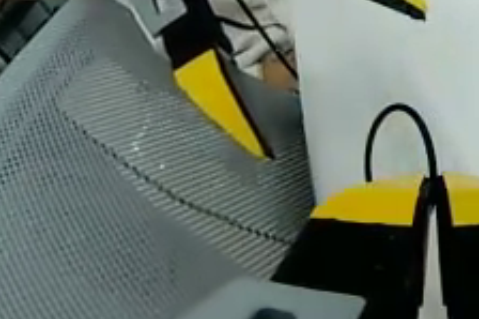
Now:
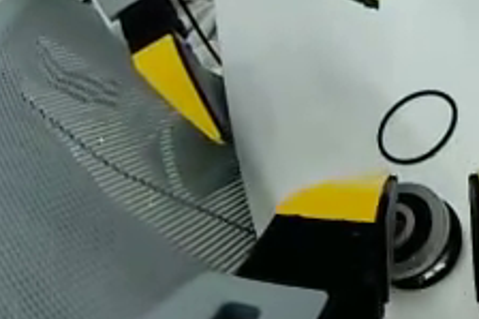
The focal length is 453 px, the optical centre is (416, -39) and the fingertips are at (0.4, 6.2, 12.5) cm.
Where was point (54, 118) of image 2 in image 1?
[108, 146]
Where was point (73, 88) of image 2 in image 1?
[129, 112]
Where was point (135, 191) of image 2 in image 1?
[201, 223]
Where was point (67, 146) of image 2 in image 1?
[122, 175]
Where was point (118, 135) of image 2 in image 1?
[180, 161]
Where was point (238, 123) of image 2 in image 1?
[312, 140]
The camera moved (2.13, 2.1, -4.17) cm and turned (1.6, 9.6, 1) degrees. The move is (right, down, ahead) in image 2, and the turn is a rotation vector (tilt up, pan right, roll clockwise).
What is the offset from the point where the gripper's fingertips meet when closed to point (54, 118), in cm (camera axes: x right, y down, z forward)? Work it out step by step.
Match in image 1: (108, 146)
Lens distortion: too large to triangulate
Depth by eye: about 19.6 cm
Right of the camera: about -21.9 cm
Down from the camera: about 9.5 cm
Offset = (right, down, depth) - fingertips = (-21.9, 9.5, 19.6) - (0.4, 6.2, 12.5) = (-22.3, 3.3, 7.1) cm
If I closed now, would that point be between the fingertips? no
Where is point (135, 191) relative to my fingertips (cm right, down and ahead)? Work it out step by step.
Match in image 1: (201, 223)
Lens distortion: too large to triangulate
Depth by eye: about 19.9 cm
Right of the camera: about -16.2 cm
Down from the camera: about 13.3 cm
Offset = (right, down, depth) - fingertips = (-16.2, 13.3, 19.9) - (0.4, 6.2, 12.5) = (-16.6, 7.1, 7.4) cm
If I closed now, would that point be between the fingertips? no
